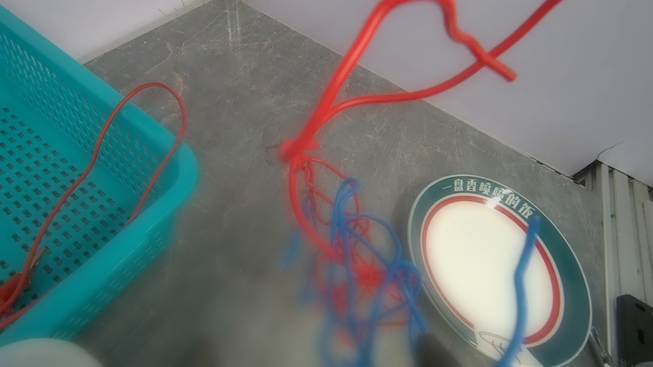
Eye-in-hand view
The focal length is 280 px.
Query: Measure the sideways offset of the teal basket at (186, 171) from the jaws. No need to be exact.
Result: It's 9 cm left.
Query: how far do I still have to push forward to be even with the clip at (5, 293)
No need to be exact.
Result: About 10 cm along the axis.
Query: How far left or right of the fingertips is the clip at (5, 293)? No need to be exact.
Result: Something like 24 cm left.
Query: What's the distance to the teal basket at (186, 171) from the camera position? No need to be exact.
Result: Looks like 20 cm.
